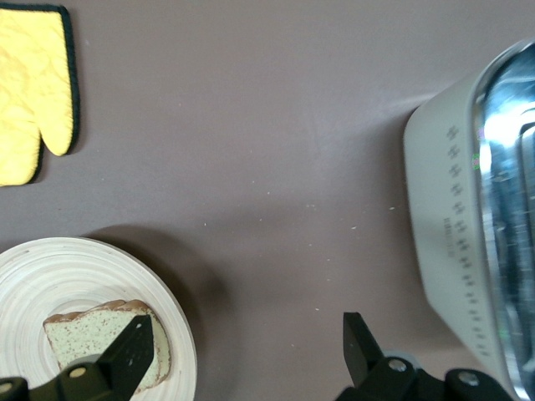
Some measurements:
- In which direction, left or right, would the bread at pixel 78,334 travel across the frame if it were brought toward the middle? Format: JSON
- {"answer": "right"}
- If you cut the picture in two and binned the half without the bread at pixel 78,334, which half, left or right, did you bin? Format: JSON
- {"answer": "right"}
